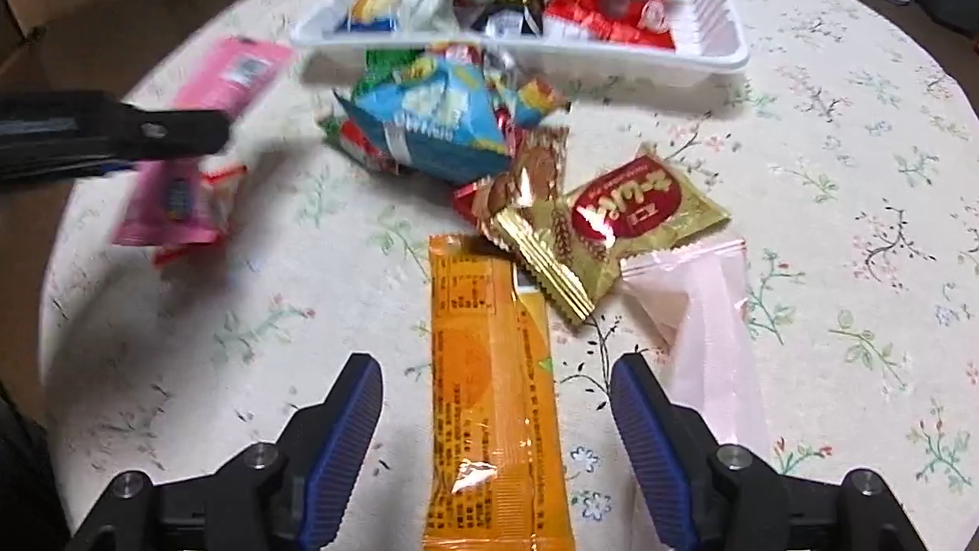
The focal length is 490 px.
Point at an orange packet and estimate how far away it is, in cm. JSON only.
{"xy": [497, 498], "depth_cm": 12.8}
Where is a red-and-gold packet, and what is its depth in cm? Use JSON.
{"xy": [572, 241], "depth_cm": 17.1}
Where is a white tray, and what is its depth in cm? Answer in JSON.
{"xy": [708, 35], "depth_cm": 26.3}
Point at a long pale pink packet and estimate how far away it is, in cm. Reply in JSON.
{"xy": [690, 291], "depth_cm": 14.4}
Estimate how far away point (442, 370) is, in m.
0.16
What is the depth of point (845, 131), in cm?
22.1
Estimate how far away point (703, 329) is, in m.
0.14
